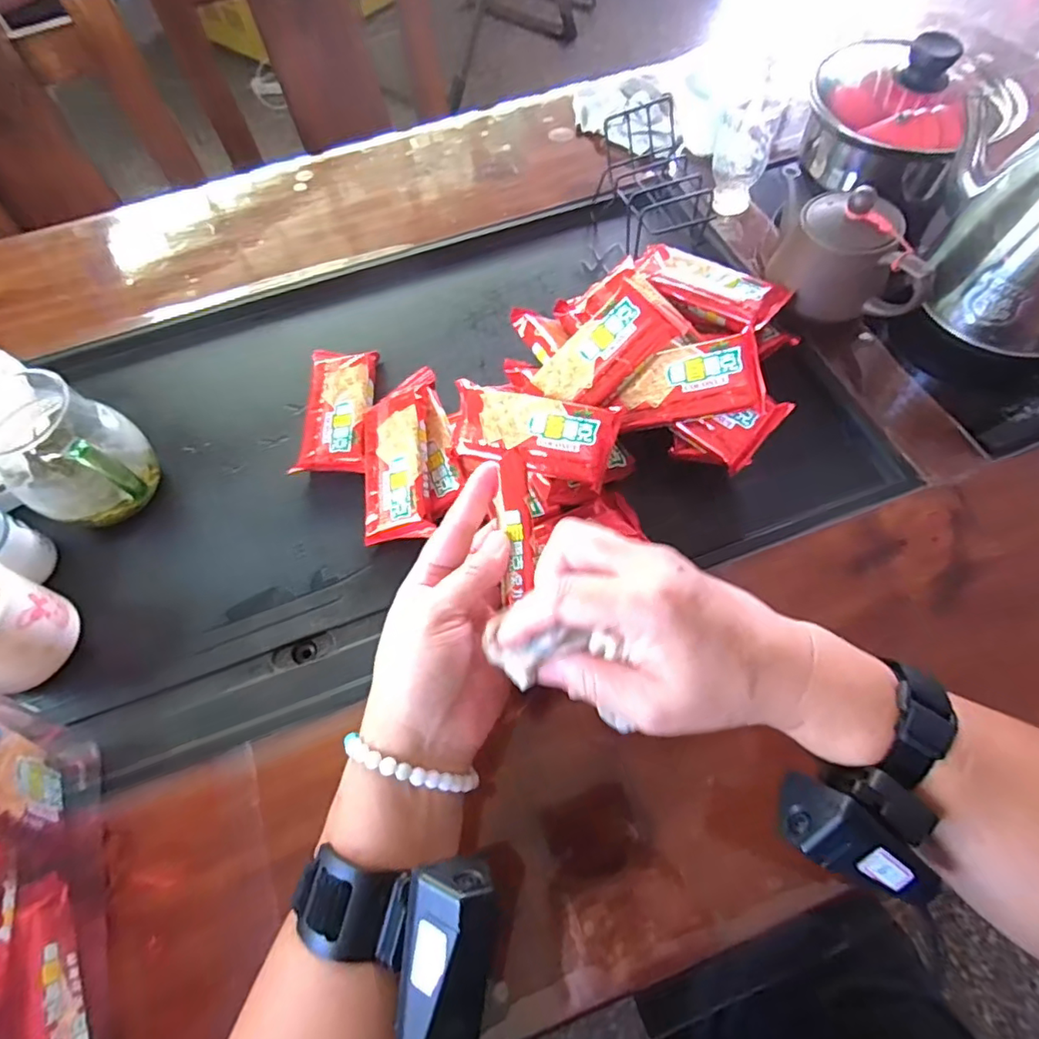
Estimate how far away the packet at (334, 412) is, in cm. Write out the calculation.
Edge pixels: (344, 354), (326, 472)
Physical span ~ 9.8 cm
Span in pixels = sqrt((344 - 326)**2 + (472 - 354)**2) = 119 px
Focal length ~ 570 px
Distance from the camera = focal length * physical span / span in pixels = 570 * 9.8 / 119 = 46.9 cm
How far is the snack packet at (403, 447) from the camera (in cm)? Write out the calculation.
Edge pixels: (408, 378), (409, 539)
Physical span ~ 12.0 cm
Span in pixels = sqrt((409 - 408)**2 + (539 - 378)**2) = 161 px
Distance from the camera = focal length * physical span / span in pixels = 570 * 12.0 / 161 = 42.5 cm
